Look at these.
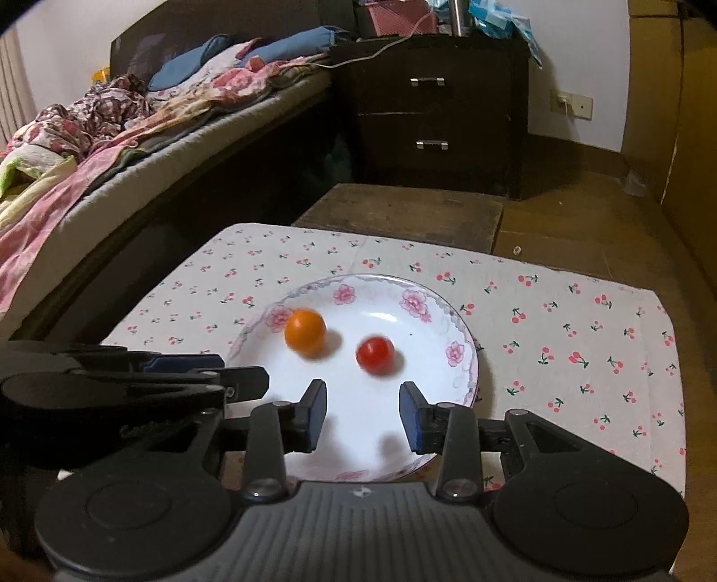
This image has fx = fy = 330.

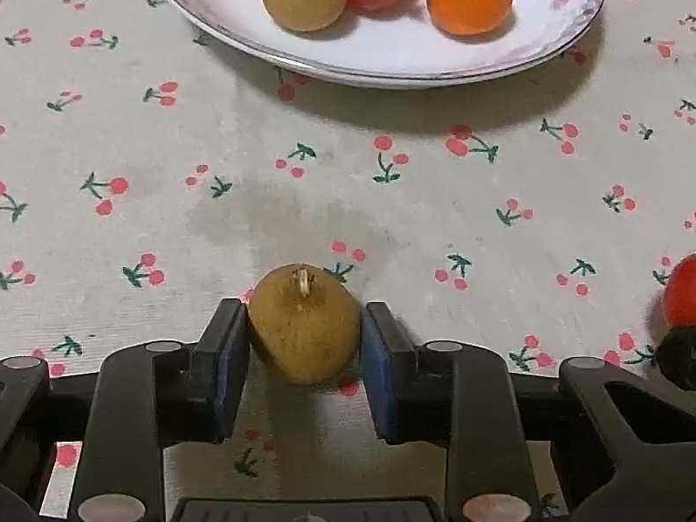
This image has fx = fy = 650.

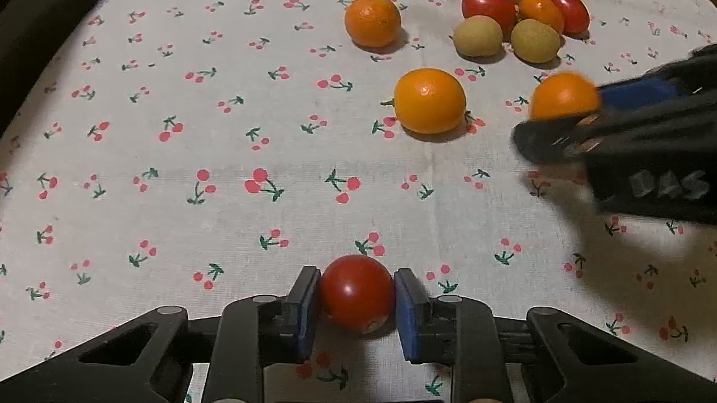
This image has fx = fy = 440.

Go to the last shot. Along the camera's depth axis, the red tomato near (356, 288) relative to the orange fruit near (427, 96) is closer.
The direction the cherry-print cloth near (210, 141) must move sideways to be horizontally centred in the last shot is right.
